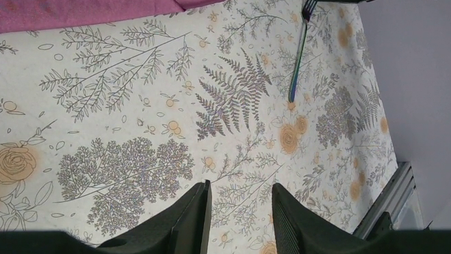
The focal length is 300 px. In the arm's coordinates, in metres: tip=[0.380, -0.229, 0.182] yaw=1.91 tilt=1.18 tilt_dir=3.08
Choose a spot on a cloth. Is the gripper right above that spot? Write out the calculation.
Cloth: pixel (11, 5)
Going straight down, the gripper lands at: (117, 188)
Error right in the picture ≈ -0.093 m
Error up in the picture ≈ 0.128 m
Picture right, in the arm's axes = (cos(yaw), sin(yaw)) = (cos(1.91), sin(1.91)) = (-0.333, 0.943)
Picture up, in the arm's axes = (-sin(yaw), cos(yaw)) = (-0.943, -0.333)
Move = error right * picture right + error up * picture up = -0.093 * (-0.333, 0.943) + 0.128 * (-0.943, -0.333) = (-0.090, -0.130) m
New position = tip + move = (0.380, -0.229) + (-0.090, -0.130) = (0.290, -0.359) m
Distance to move = sqrt((-0.090)^2 + (-0.130)^2) = 0.158 m
Lined up (within 0.02 m)? 0.158 >= 0.02, so no
